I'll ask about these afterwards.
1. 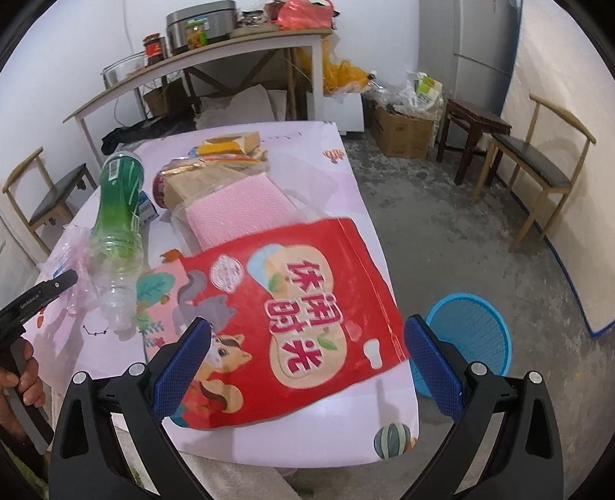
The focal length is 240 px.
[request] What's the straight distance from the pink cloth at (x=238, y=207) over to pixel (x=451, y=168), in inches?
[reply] 58.5 inches
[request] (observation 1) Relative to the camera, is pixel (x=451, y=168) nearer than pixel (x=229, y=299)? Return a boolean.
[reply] False
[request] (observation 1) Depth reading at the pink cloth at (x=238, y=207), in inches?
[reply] 8.8 inches
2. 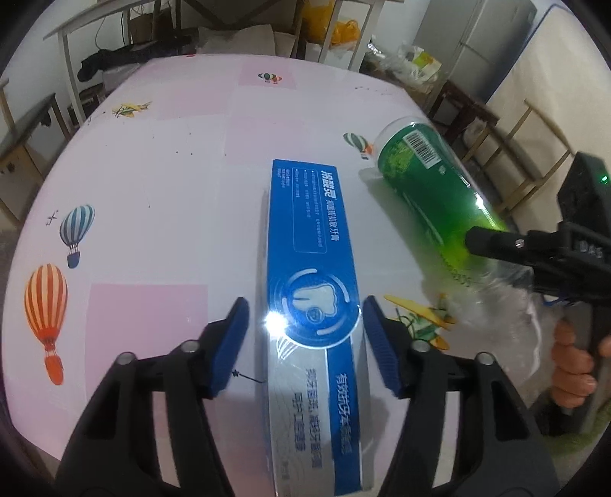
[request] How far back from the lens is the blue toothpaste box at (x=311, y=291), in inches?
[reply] 4.3 inches
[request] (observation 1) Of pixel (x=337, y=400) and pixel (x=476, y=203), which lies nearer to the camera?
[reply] Pixel (x=337, y=400)
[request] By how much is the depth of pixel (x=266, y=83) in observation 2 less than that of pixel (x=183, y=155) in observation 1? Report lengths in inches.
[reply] 5.7 inches
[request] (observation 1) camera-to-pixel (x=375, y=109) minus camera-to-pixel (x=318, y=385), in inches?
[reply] 47.2 inches
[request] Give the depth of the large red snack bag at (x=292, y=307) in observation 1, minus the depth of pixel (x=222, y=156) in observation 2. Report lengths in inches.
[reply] -1.2 inches
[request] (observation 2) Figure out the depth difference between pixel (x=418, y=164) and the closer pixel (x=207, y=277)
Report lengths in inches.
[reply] 1.0 inches
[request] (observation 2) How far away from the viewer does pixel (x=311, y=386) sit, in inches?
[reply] 3.4 inches
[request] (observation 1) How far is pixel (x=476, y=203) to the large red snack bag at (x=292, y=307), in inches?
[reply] 50.4 inches
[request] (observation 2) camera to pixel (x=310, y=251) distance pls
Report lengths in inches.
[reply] 4.8 inches
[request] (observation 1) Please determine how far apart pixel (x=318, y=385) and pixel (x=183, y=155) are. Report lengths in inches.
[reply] 19.8 inches
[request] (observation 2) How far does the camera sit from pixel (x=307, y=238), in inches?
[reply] 4.9 inches
